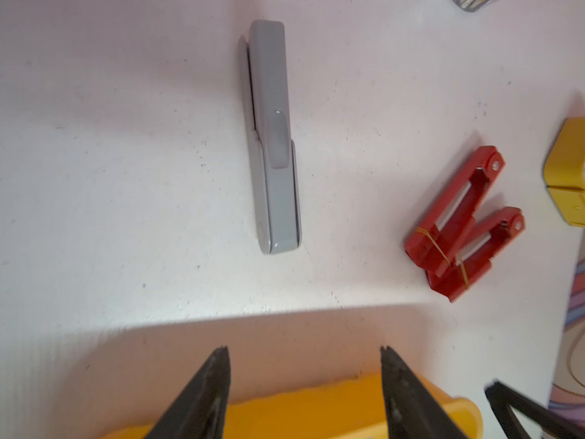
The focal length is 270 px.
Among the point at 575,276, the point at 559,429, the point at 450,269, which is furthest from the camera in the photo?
the point at 575,276

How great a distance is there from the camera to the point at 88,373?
180 mm

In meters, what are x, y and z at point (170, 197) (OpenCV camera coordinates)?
(-0.081, -0.014, 0.181)

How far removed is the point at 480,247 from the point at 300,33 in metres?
0.29

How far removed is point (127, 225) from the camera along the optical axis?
0.572 ft

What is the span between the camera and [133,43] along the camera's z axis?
0.528 ft

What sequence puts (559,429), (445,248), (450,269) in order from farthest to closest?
(450,269) → (445,248) → (559,429)

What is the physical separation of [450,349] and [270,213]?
294mm

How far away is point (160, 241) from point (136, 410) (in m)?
0.11

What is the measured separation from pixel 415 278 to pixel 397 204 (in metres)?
0.08

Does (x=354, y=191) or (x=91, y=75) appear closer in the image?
(x=91, y=75)

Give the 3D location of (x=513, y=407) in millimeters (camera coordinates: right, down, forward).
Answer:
(167, 132, 199)

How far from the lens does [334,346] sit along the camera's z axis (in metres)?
0.26

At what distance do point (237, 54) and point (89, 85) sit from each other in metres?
0.09

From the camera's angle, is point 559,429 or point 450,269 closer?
point 559,429

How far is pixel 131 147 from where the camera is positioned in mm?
168

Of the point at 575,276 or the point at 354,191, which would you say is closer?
the point at 354,191

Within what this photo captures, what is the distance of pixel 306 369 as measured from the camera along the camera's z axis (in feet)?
0.81

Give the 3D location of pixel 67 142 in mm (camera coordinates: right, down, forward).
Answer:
(-128, -41, 156)

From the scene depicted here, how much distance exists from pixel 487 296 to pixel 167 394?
0.37m

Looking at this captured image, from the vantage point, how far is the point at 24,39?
14.3 centimetres

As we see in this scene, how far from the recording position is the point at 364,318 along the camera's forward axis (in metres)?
0.27

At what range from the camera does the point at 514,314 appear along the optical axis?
37.5 centimetres
